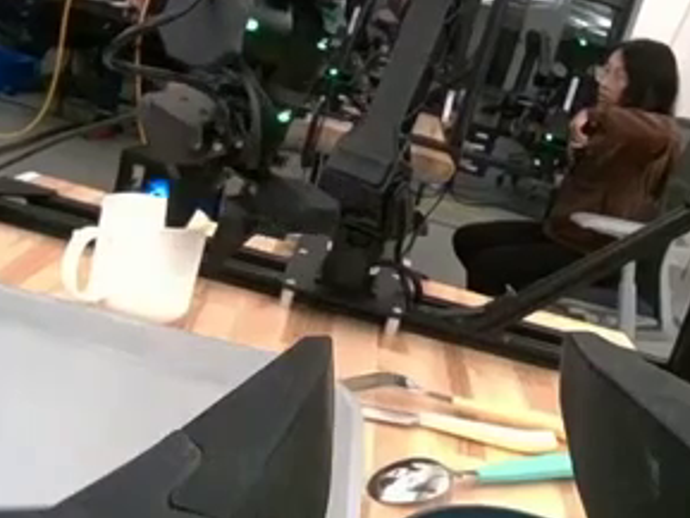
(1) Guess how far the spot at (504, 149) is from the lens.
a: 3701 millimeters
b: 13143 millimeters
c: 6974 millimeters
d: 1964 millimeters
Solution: a: 3701 millimeters
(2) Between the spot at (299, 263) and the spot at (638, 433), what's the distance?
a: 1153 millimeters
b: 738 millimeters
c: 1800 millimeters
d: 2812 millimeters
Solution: b: 738 millimeters
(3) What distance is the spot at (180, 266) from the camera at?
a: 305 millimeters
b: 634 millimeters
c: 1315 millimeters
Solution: b: 634 millimeters
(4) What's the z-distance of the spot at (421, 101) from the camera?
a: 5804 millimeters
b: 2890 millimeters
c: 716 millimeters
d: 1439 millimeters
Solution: c: 716 millimeters
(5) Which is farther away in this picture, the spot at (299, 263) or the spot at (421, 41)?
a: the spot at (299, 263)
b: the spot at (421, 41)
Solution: a: the spot at (299, 263)
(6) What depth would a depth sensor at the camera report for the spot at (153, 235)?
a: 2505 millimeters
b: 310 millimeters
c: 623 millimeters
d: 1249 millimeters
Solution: c: 623 millimeters
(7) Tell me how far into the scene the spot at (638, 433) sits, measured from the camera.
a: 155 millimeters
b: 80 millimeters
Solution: b: 80 millimeters
